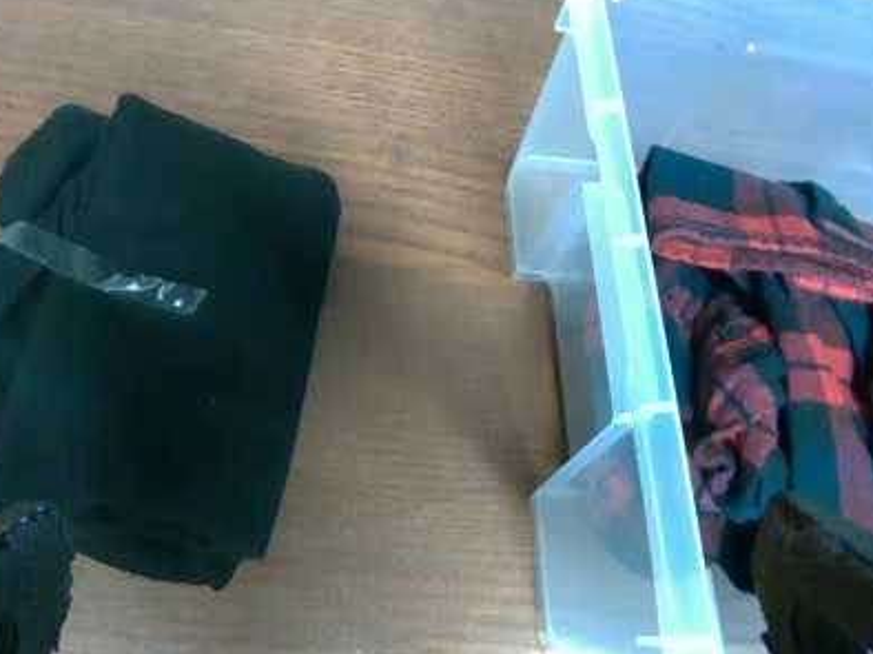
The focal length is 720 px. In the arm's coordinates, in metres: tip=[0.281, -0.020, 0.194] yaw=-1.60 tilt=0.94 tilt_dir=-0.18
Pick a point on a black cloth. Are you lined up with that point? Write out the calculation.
Black cloth: pixel (94, 402)
Spot straight below the gripper: (282, 604)
Offset right in the picture: about -0.072 m
Offset up in the picture: about 0.059 m
Picture right, in the arm's axes = (cos(yaw), sin(yaw)) = (cos(-1.60), sin(-1.60)) = (-0.029, -1.000)
Picture up, in the arm's axes = (-sin(yaw), cos(yaw)) = (1.000, -0.029)
Move = offset right * picture right + offset up * picture up = -0.072 * (-0.029, -1.000) + 0.059 * (1.000, -0.029) = (0.061, 0.070) m
Goal = tip + move = (0.281, -0.020) + (0.061, 0.070) = (0.342, 0.050) m
Length of the move = sqrt(0.061^2 + 0.070^2) = 0.093 m
Lined up (within 0.02 m)? 0.093 >= 0.02, so no
